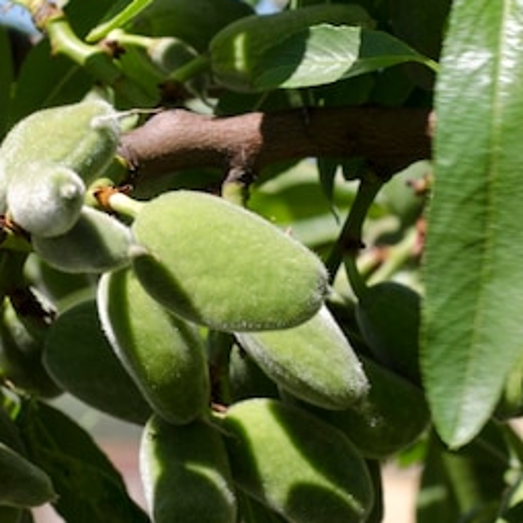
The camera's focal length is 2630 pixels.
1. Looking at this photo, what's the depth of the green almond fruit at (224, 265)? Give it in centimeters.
45.4 centimeters.
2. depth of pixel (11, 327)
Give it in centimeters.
56.1 centimeters.
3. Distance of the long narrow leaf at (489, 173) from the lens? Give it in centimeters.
42.6 centimeters.
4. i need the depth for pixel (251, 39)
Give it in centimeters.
52.9 centimeters.
